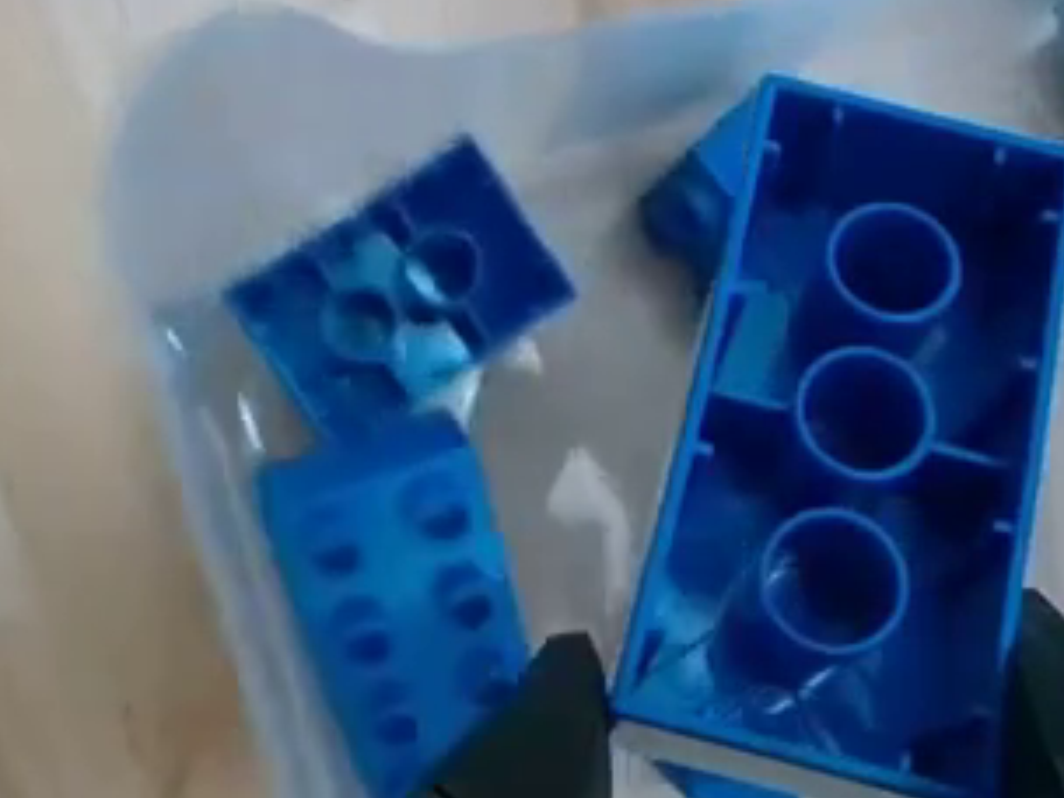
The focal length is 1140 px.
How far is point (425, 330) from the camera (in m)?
0.18
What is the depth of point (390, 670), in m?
0.17
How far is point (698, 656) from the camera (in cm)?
9.5
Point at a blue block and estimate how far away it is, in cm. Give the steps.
Position in the image: (421, 281)
Endpoints: (278, 375), (520, 214)
Size in the image = √((520 − 278)² + (375 − 214)²) = 291 px
Real size ≈ 4.7 cm
Distance from the camera = focal length × real size / size in the image = 1140 × 4.7 / 291 = 18.4 cm
